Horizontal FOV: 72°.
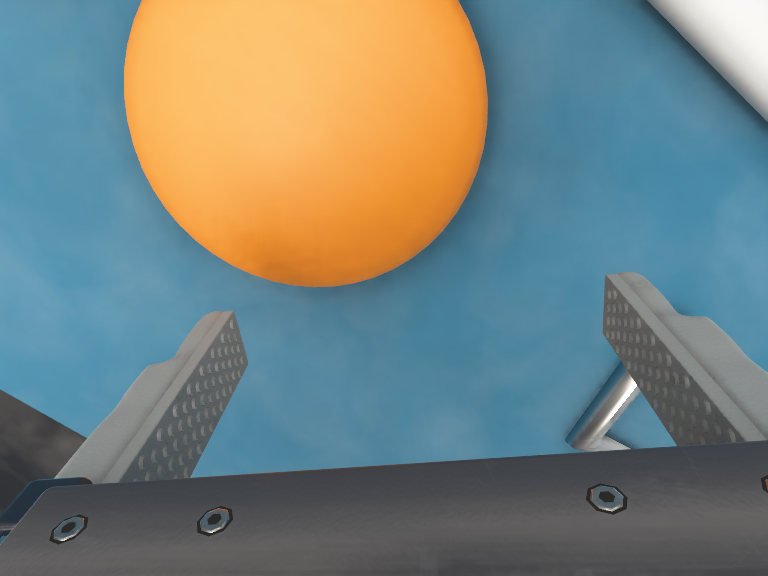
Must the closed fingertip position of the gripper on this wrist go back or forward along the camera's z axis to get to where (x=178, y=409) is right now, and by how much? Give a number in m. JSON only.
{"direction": "back", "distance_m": 0.040}

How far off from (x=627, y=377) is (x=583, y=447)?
0.040 m

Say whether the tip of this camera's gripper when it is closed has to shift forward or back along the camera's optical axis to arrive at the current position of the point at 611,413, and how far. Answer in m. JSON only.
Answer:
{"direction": "forward", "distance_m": 0.071}

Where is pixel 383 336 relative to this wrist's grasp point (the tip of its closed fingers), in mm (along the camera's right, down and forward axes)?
(-10, 11, 72)

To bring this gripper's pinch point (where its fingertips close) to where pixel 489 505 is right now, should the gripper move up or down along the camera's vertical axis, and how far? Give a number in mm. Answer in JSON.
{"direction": "down", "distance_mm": 17}

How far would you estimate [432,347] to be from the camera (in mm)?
236

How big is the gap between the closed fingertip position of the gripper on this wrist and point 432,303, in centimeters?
6.5

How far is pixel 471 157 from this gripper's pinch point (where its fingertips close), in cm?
5.8

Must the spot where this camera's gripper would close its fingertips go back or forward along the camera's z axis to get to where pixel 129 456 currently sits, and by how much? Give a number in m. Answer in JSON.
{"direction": "back", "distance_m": 0.057}

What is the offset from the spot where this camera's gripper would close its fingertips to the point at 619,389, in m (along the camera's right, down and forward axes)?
(0.093, 0.034, 0.068)

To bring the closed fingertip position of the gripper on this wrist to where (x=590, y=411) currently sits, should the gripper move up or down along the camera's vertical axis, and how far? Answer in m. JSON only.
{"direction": "down", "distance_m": 0.046}

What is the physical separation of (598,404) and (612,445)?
24mm

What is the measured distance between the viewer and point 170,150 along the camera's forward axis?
16.6cm

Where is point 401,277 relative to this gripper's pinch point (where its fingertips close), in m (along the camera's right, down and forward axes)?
(-0.003, -0.015, 0.060)

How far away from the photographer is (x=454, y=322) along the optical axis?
0.756 ft

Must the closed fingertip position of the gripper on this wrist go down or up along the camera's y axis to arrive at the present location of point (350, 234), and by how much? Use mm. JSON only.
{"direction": "up", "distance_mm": 28}

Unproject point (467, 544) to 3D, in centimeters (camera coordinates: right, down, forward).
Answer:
(1.0, 3.0, 6.2)

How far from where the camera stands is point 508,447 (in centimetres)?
25.7

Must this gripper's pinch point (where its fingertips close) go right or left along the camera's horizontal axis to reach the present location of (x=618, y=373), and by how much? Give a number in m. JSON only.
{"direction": "right", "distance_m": 0.093}
